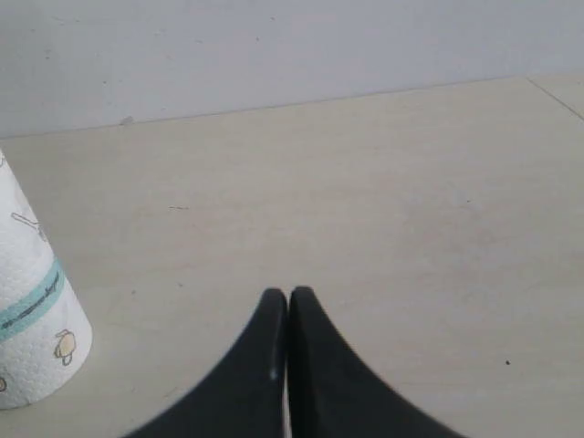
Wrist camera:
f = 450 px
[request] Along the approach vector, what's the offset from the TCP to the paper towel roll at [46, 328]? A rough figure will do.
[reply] ~0.15 m.
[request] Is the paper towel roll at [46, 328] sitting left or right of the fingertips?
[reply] Left.
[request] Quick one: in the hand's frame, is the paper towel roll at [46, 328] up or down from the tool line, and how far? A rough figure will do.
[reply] Down 0.11 m.
